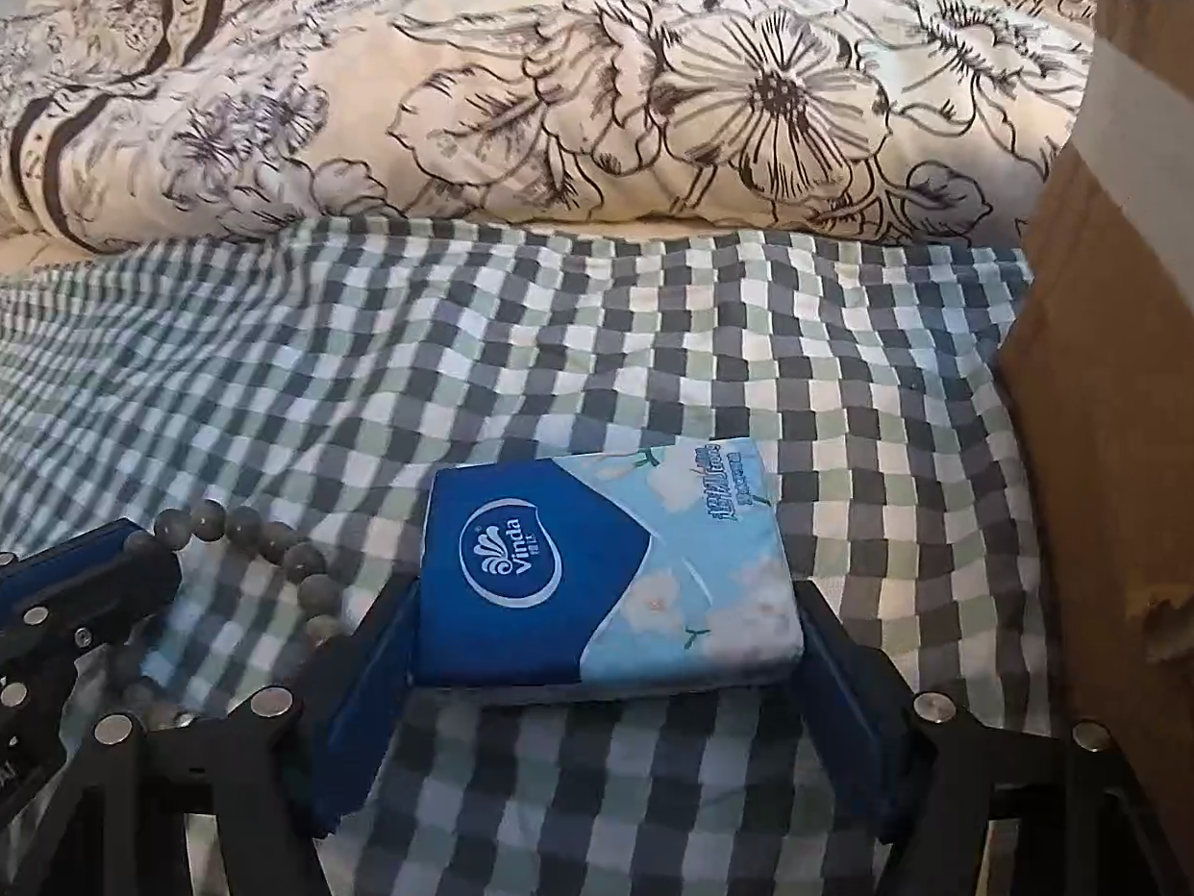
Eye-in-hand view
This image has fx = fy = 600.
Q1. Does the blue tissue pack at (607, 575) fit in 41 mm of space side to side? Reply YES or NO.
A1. NO

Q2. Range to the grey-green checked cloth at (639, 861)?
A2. 9.3 cm

